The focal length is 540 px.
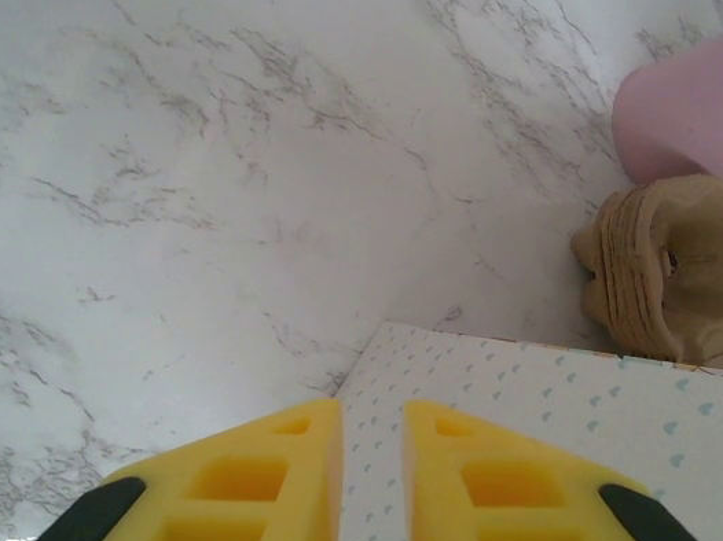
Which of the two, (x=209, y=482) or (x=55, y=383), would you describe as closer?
(x=209, y=482)

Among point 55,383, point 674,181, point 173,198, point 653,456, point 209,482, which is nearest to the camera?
point 209,482

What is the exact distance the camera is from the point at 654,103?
361 millimetres

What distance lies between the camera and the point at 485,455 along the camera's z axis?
0.071m

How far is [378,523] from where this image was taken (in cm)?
18.9

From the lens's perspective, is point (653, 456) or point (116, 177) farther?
point (116, 177)

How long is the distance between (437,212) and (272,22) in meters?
0.143

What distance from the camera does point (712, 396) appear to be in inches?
5.11

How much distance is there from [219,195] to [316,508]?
23.4 cm

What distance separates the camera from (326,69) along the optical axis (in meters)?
0.302

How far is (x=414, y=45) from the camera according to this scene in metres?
0.326

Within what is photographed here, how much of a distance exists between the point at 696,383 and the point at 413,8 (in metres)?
0.275

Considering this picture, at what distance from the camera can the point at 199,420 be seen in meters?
0.269

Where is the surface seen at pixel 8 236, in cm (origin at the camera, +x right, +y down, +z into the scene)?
(-15.8, -1.5, 23.9)

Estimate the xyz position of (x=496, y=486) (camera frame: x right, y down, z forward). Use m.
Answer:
(0.018, 0.029, 0.071)

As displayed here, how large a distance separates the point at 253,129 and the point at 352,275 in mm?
96

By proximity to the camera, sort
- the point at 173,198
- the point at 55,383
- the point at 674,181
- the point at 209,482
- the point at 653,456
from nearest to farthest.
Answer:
the point at 209,482, the point at 653,456, the point at 55,383, the point at 173,198, the point at 674,181

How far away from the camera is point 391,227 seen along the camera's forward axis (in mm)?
315

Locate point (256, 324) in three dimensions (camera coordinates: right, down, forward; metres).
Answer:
(-0.055, 0.028, 0.282)

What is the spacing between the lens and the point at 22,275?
0.789ft

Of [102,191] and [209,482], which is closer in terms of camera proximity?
[209,482]

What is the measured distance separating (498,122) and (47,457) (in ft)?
1.026

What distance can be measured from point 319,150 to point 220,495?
0.247m
